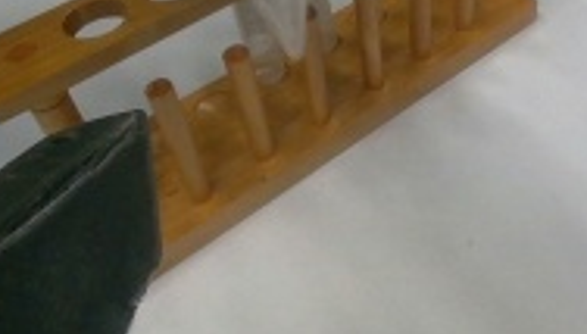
Of the two, pixel x=398, y=307 and pixel x=572, y=117, which is closest to the camera? -> pixel x=398, y=307
What distance separates pixel x=579, y=263 from the camera? -> about 25.0 cm
Which lies at a shorter distance from the camera: pixel x=238, y=204 or pixel x=101, y=57? -> pixel x=101, y=57
Give me the depth of pixel x=463, y=263. -> about 26.0 cm
Say the depth of pixel x=510, y=232. -> about 26.4 cm
What distance separates pixel x=238, y=204 from pixel x=101, y=57? -> about 7.9 cm
